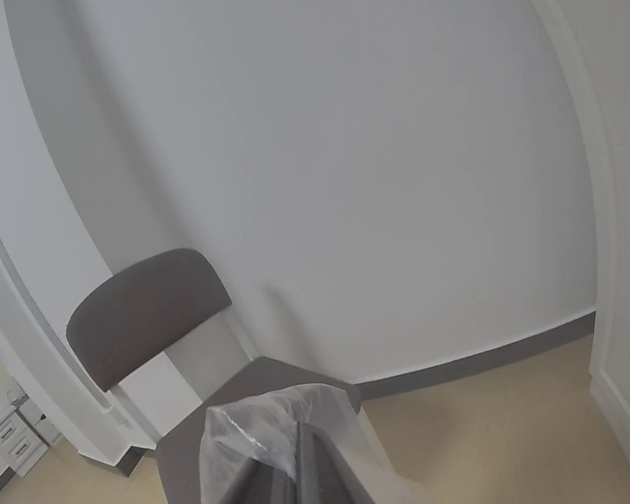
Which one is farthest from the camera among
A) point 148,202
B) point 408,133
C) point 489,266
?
point 148,202

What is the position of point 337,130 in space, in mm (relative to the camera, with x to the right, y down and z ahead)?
(59, -302, 664)

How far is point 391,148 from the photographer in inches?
25.90

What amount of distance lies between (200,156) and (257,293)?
0.452m

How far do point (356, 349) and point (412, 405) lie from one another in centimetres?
28.1

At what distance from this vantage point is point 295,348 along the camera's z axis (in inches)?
35.74

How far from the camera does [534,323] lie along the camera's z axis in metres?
0.727

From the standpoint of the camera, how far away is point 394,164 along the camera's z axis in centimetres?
67.0

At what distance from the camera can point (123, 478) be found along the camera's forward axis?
89.2cm

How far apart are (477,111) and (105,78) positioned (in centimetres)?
109.7

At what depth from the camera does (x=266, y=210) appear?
765 millimetres

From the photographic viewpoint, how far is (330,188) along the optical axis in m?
0.717

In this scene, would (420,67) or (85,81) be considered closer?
(420,67)

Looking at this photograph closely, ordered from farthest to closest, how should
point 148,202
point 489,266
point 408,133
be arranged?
point 148,202
point 489,266
point 408,133

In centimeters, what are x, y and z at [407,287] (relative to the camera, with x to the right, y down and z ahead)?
(26.4, 9.8, 76.8)

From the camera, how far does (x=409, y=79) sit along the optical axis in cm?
59.4

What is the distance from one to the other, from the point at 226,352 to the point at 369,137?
2.566 ft

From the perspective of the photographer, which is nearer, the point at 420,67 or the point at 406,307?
the point at 420,67

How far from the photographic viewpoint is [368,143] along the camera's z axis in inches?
26.12

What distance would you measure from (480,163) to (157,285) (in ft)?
2.733

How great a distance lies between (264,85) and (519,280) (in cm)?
87.2

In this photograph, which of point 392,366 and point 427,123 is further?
point 392,366

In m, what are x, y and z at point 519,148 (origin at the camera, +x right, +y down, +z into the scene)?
(0.514, -0.268, 0.594)
